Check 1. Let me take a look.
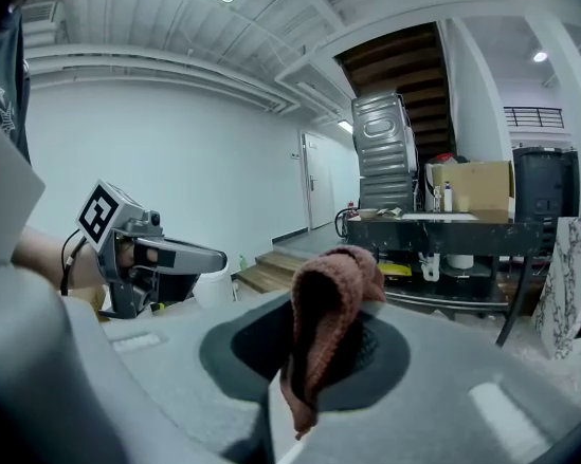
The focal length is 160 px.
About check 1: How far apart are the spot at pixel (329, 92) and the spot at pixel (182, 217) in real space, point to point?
I'd say 306 cm.
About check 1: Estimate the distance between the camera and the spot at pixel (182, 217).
Close to 170 cm.
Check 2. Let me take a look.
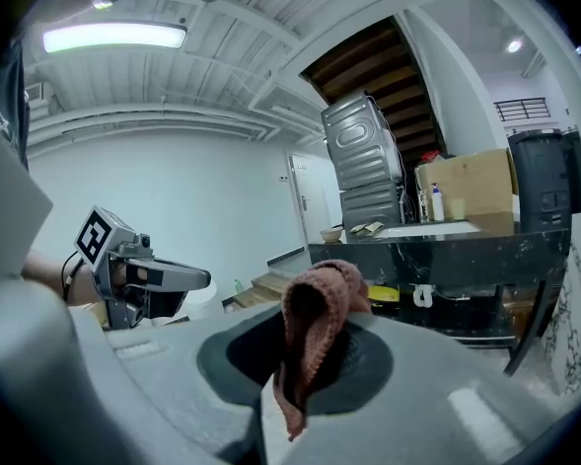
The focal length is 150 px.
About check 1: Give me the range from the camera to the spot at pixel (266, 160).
It's 240 cm away.
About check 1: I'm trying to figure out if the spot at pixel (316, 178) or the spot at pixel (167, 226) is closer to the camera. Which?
The spot at pixel (167, 226) is closer.
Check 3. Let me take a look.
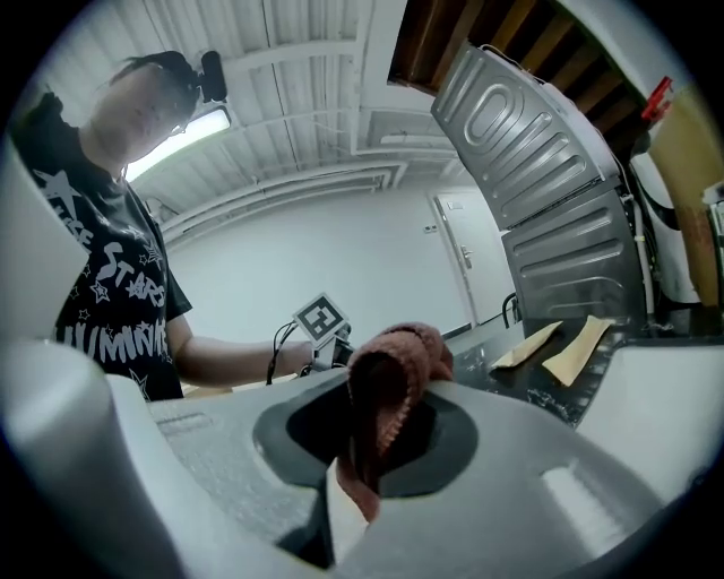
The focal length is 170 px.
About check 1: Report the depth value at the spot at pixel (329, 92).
Somewhere near 218 cm.
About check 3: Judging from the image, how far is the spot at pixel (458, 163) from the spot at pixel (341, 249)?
~223 cm
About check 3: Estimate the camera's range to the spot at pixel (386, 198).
That's 227 cm.
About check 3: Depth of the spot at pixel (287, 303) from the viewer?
Looks like 195 cm.
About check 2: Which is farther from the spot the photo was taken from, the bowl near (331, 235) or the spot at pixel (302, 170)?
Looks like the spot at pixel (302, 170).
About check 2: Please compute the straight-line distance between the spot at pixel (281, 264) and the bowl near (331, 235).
It's about 193 cm.
